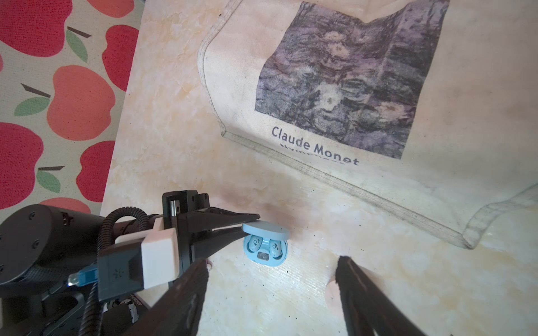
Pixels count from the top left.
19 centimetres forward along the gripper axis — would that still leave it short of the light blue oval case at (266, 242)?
No.
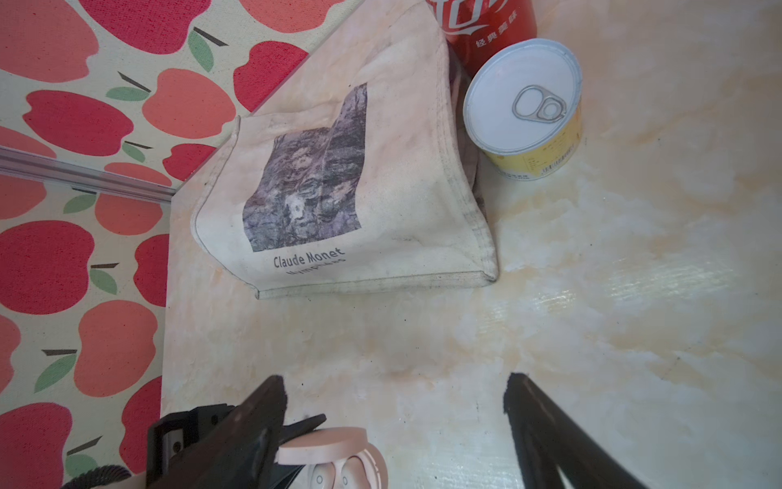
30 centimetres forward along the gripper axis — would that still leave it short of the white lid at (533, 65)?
No.
